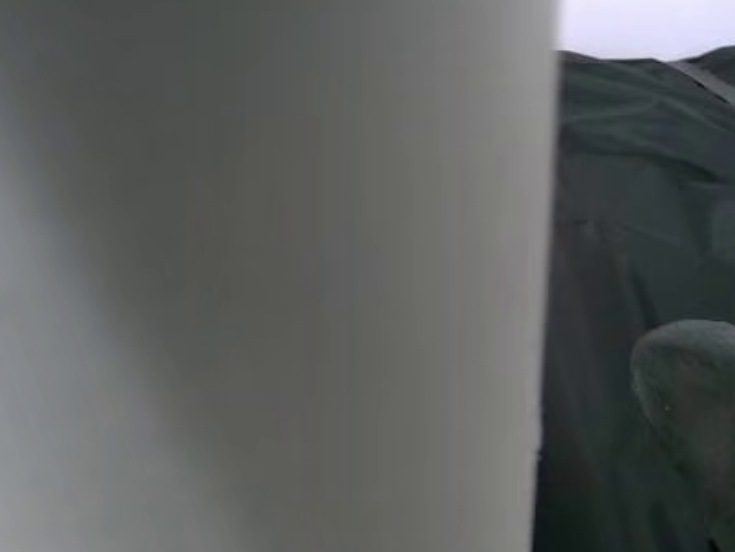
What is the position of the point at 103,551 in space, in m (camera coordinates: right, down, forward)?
(-0.027, 0.028, 0.067)

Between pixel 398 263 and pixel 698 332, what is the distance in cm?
6.9

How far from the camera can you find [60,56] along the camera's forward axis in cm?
3.5

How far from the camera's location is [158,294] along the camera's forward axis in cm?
3.8

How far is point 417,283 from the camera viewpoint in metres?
0.05

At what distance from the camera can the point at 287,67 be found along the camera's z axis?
0.124 ft

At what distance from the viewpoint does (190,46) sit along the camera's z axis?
0.04 meters

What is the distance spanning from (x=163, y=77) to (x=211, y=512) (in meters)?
0.06

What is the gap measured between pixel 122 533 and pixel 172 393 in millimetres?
22

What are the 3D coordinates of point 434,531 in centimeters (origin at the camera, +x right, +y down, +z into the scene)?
(0.6, 2.4, 5.9)

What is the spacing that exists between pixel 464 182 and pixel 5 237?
4.7 cm

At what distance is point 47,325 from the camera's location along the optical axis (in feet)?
0.12

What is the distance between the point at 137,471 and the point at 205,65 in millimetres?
29

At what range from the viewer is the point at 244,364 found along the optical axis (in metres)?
0.04

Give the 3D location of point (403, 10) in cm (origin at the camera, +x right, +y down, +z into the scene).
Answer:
(0.3, -2.0, 5.0)

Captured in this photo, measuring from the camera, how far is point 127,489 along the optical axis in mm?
48

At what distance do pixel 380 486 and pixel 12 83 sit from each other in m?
0.04

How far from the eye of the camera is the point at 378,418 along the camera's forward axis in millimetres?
48
